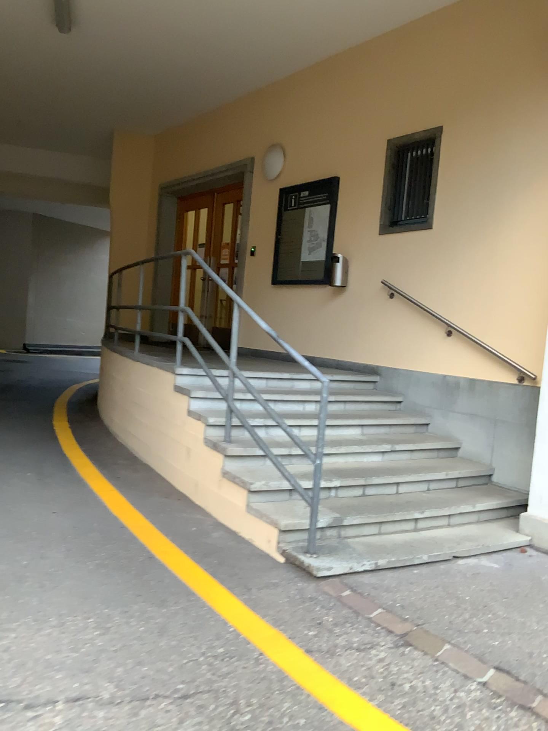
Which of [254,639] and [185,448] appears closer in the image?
[254,639]

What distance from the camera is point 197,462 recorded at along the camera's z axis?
4.21 meters

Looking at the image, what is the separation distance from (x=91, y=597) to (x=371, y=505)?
1.92 metres

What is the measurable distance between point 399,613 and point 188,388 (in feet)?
8.22

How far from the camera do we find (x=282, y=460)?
403 cm

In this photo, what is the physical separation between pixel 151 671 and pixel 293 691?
1.79 ft

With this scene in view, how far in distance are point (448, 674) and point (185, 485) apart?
2.29 metres

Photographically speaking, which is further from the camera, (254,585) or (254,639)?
(254,585)

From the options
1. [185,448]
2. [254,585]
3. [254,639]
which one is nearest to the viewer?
[254,639]

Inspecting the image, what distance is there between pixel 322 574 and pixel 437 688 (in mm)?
941

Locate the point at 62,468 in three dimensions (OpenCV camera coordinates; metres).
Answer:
(-1.63, 0.86, 4.70)

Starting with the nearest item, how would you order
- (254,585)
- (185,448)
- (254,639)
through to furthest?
(254,639) → (254,585) → (185,448)

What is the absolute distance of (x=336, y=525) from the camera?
3.70 m

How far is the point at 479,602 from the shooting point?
3113mm

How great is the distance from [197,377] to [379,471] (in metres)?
1.60

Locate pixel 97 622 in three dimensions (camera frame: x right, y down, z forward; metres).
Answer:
(-0.75, 1.13, 2.58)

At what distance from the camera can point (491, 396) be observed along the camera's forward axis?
4785 millimetres

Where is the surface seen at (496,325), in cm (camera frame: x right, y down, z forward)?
(172, -25, 466)

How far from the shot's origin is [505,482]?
4660mm

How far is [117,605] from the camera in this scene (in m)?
2.73

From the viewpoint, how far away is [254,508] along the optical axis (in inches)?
145

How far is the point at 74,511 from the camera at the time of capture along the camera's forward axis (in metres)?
3.87
